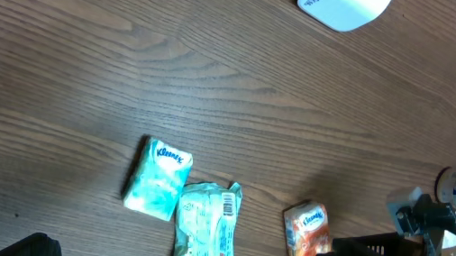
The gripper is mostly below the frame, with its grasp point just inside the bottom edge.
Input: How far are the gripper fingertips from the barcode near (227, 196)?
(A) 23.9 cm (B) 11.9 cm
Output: (A) 23.9 cm
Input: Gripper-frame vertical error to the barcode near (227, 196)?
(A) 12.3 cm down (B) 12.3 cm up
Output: (A) 12.3 cm down
